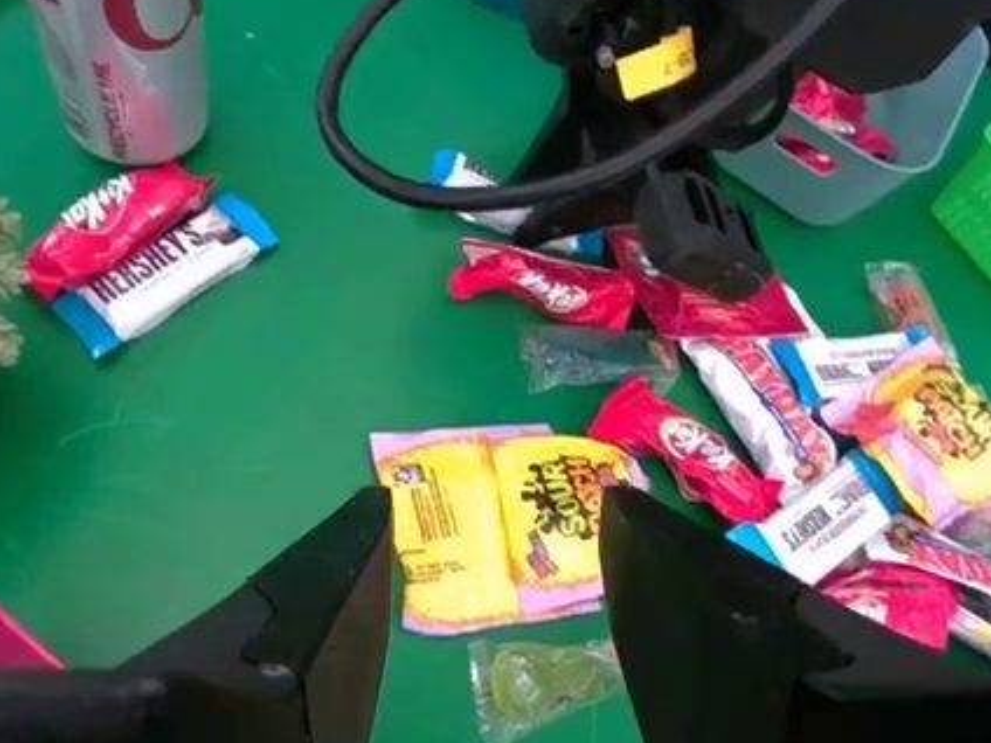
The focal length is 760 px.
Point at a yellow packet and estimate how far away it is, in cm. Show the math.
Pixel: (435, 477)
Edge pixels: (431, 444), (465, 630)
Apparent size = sqrt((465 - 431)^2 + (630 - 444)^2) = 189 px
Real size ≈ 7.4 cm
Depth = focal length * real size / apparent size = 760 * 7.4 / 189 = 29.8 cm
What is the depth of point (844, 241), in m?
0.409
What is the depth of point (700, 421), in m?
0.340
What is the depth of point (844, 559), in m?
0.310
